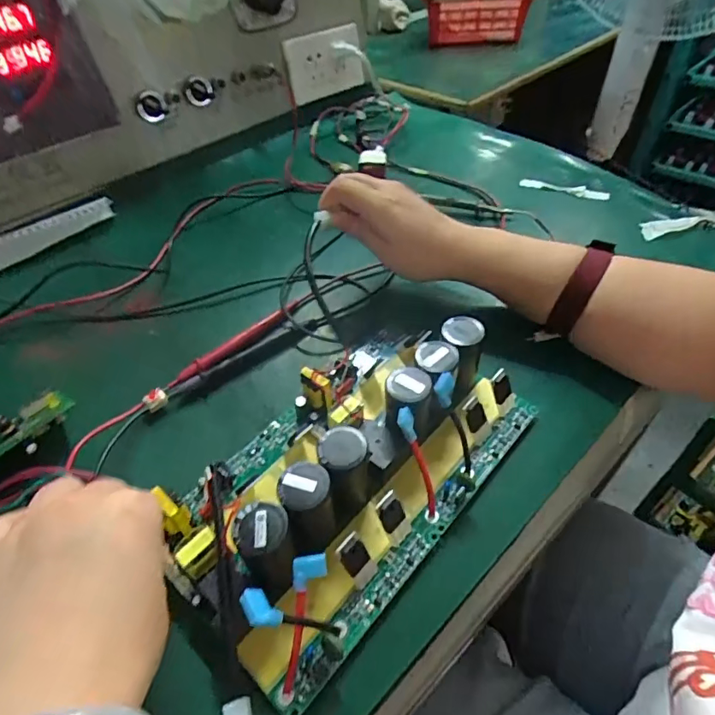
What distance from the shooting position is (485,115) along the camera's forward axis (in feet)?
2.775

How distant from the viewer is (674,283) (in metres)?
0.357

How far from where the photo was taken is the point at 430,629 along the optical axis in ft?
0.884

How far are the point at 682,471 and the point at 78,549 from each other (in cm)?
82.9

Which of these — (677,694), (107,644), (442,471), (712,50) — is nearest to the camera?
(107,644)

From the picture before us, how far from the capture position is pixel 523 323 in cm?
40.0

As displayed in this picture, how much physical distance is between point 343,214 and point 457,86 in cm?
48.7

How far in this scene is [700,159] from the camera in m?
1.231

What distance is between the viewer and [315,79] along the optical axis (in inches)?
24.48

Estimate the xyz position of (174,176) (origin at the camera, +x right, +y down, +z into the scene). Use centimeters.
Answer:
(-21.1, -20.9, 56.5)

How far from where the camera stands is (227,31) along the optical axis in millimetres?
529

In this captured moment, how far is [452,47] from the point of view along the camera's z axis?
841 millimetres

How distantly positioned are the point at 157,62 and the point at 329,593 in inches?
21.17

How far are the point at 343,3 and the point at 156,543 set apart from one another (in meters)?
0.652

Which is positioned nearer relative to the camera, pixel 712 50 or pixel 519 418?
pixel 519 418

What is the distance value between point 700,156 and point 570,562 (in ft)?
4.008

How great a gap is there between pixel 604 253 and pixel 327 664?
1.120ft

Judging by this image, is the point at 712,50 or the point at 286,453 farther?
the point at 712,50

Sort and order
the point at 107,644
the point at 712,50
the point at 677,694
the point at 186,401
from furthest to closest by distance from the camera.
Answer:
the point at 712,50 → the point at 186,401 → the point at 677,694 → the point at 107,644

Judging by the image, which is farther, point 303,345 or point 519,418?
point 303,345

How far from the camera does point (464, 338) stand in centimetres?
33.3

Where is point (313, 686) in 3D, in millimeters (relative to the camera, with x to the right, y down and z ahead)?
(-22, 164, 245)

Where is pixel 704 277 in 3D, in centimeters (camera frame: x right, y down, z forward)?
(25.2, -5.8, 35.6)
